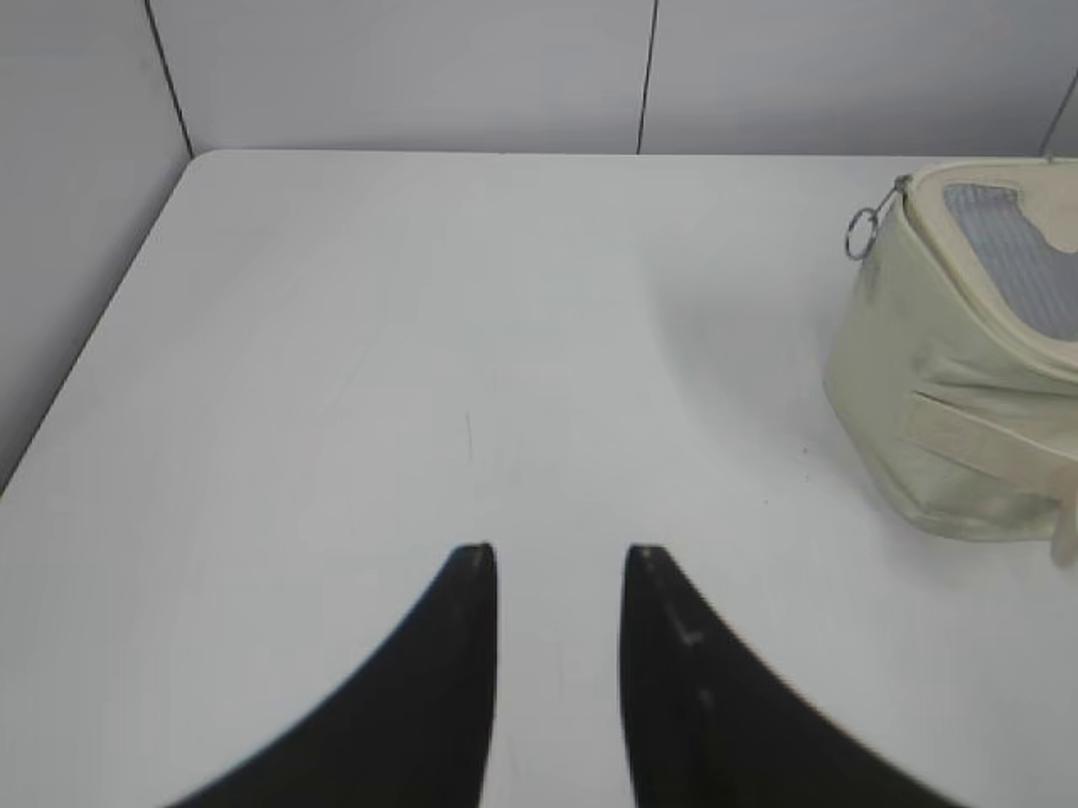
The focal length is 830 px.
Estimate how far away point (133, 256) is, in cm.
63.1
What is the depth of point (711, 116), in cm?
73.6
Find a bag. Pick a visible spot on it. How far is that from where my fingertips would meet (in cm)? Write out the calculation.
Where the fingertips would meet: at (557, 621), depth ≈ 12.0 cm
Bag: at (960, 354), depth ≈ 36.9 cm
Forward = object depth - fingertip depth = 36.9 - 12.0 = 24.9 cm
Right of the fingertips ≈ 18.4 cm
Down from the fingertips ≈ -4.5 cm
Straight-line distance = √(forward² + right² + down²) = √(24.9² + 18.4² + (-4.5)²) = 31.3 cm
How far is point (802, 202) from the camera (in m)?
0.67
